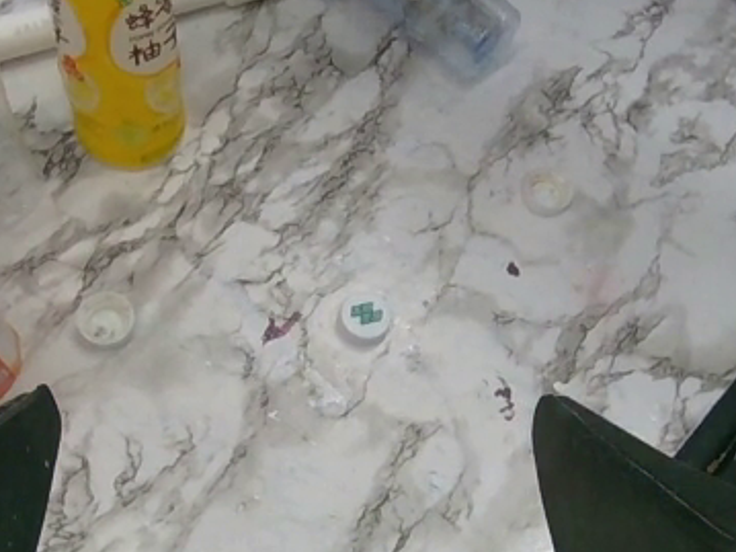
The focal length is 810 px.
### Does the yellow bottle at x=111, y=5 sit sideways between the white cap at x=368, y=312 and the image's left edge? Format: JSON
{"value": "yes"}

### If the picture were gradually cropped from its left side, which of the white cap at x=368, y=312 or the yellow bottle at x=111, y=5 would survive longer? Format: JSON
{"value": "the white cap"}

